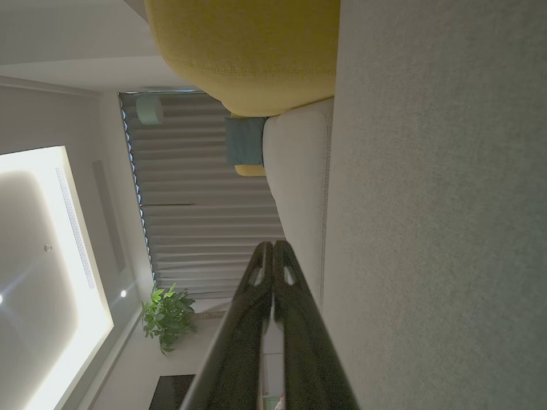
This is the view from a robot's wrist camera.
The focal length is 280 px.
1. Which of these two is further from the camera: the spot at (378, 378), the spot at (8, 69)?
The farther one is the spot at (8, 69).
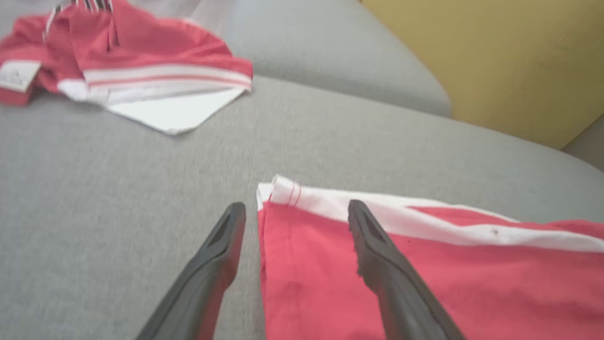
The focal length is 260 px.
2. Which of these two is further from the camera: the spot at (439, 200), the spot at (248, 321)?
The farther one is the spot at (439, 200).
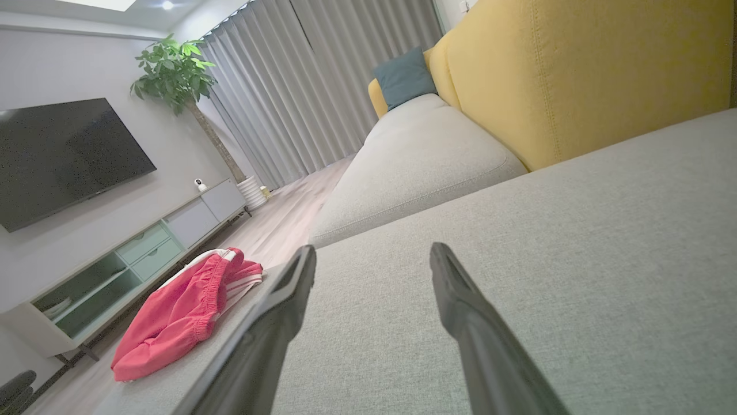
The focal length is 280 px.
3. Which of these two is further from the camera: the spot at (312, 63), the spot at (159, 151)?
The farther one is the spot at (312, 63).
